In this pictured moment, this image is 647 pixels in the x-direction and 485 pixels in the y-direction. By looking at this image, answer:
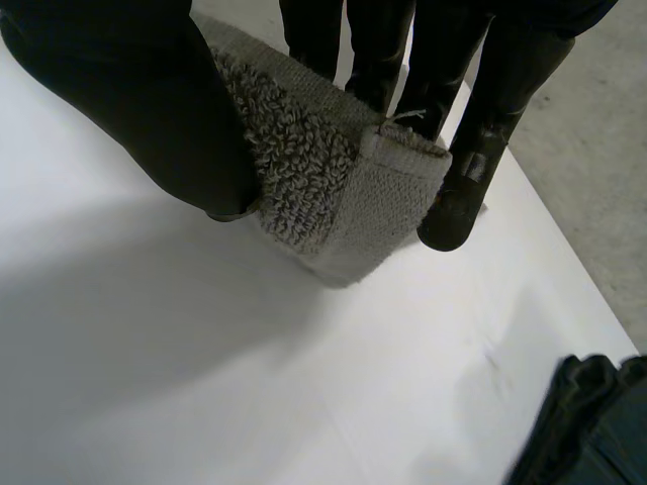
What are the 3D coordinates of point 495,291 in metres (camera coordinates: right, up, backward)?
(0.156, -0.047, -0.353)

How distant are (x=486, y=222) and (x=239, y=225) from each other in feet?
0.970

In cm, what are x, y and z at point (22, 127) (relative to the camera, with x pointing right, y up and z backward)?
(-11.9, 4.5, -15.8)

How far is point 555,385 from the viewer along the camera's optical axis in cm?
33.4

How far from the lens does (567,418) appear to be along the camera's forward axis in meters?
0.284

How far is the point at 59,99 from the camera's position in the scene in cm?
17.3

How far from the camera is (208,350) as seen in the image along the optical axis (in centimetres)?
16.5

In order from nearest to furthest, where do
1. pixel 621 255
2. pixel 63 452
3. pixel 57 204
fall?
pixel 63 452, pixel 57 204, pixel 621 255

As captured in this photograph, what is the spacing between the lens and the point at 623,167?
0.528 m

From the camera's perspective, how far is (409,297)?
0.884 feet

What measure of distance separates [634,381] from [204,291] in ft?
0.993

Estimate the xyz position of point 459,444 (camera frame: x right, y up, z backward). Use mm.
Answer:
(83, -122, -235)

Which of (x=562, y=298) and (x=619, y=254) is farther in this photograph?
(x=619, y=254)

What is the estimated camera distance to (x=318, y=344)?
0.204 m

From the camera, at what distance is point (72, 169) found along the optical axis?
0.163 metres

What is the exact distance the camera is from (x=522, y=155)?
603 millimetres

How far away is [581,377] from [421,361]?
0.178 m

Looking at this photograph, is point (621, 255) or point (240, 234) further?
point (621, 255)

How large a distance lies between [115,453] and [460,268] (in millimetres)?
277

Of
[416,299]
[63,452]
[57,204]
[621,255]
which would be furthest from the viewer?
[621,255]

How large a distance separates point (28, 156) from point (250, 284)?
104 millimetres

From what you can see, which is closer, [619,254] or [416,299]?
[416,299]

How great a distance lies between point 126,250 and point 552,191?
60.7cm
